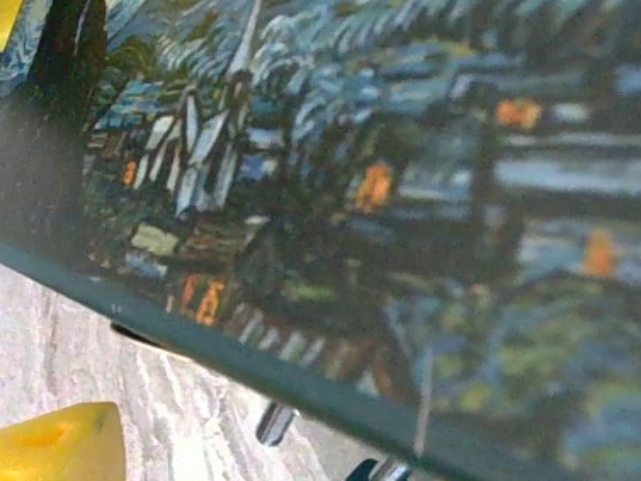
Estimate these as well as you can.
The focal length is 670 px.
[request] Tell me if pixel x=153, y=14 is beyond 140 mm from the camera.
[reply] No.
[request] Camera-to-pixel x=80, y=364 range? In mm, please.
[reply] I'd estimate 233 mm.
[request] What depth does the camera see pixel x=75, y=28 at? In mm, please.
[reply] Maybe 96 mm.
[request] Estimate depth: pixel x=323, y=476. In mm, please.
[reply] Its depth is about 139 mm.
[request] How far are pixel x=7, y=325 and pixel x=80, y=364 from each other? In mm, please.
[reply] About 89 mm, straight-line.
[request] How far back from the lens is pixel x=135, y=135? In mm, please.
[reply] Its depth is about 69 mm.
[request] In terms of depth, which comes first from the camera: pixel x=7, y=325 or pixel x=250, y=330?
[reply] It's pixel x=250, y=330.
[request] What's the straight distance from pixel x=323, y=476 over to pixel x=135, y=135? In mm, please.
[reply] approx 93 mm
